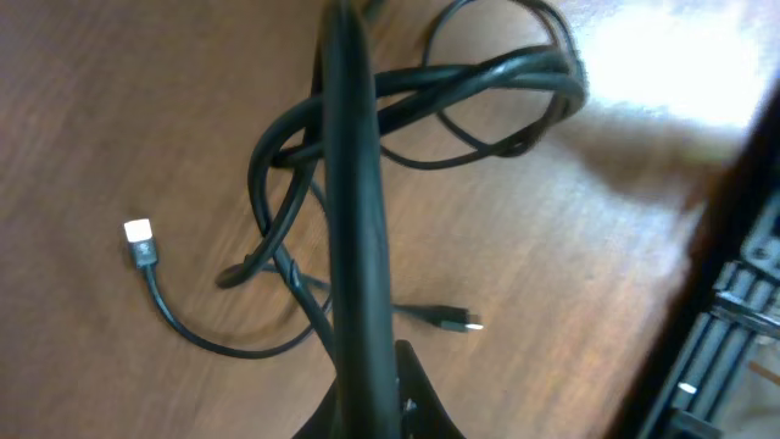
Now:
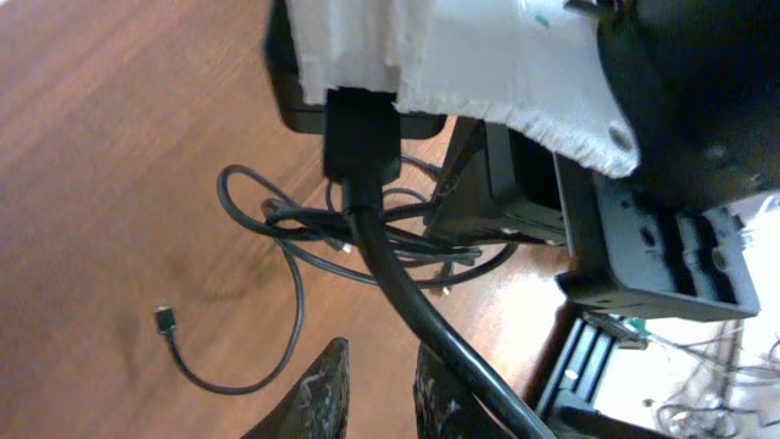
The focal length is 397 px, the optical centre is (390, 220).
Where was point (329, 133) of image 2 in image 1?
moved
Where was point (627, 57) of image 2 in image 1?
moved
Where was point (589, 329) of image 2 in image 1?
[718, 326]
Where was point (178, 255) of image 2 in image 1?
[122, 297]
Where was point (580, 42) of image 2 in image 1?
out of view
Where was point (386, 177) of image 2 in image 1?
moved
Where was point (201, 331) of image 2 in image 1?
[183, 392]
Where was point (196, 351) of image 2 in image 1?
[183, 419]
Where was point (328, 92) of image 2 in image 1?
moved
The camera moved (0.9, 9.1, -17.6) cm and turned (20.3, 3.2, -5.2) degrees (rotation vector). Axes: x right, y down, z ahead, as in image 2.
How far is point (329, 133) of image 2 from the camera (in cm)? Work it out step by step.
Match in image 1: it moved, so can't triangulate
Depth: about 8.2 cm
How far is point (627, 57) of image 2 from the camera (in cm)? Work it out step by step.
Match in image 1: it moved, so can't triangulate
Depth: about 8.2 cm
